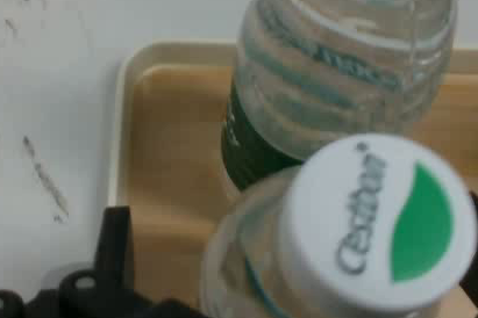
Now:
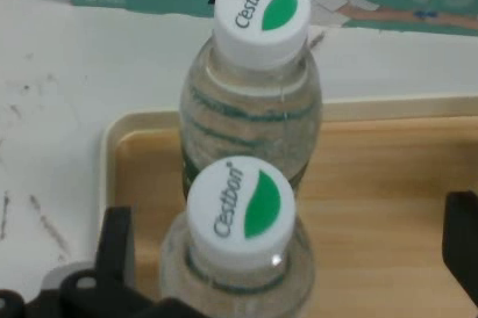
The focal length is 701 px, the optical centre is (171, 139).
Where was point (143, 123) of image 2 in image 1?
[172, 55]
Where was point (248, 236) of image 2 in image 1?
[396, 277]
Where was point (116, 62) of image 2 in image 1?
out of view
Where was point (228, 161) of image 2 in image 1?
[361, 142]
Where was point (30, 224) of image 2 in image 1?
[22, 172]
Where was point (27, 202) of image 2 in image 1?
[19, 144]
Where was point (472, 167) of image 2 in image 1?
out of view
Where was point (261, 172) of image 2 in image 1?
[418, 164]
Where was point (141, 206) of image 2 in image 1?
[163, 160]
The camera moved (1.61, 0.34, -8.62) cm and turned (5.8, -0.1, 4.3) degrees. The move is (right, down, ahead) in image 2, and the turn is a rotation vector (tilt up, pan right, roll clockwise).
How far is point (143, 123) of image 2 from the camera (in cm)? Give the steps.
In image 1: (172, 55)
Lens distortion: small
With the camera's turn undone = (172, 55) rotated by (-5.8, 0.1, -4.3) degrees = (170, 126)
Disparity in x = 170 - 143 = 27 px
Pixels from centre = 170 - 171 = -1 px
Depth = (focal length * move right - pixels from centre * move ahead) / disparity = (701 * 1.61 - (-1) * (-8.62)) / 27 = (1128.61 - 8.62) / 27 = 1119.99 / 27 = 41.5 cm
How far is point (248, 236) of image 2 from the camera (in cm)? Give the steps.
In image 1: (396, 277)
Lens distortion: small
With the camera's turn undone = (396, 277) rotated by (-5.8, 0.1, -4.3) degrees = (416, 335)
Disparity in x = 416 - 248 = 168 px
Pixels from centre = 416 - 171 = 245 px
Depth = (focal length * move right - pixels from centre * move ahead) / disparity = (701 * 1.61 - 245 * (-8.62)) / 168 = (1128.61 - (-2111.9)) / 168 = 3240.51 / 168 = 19.3 cm
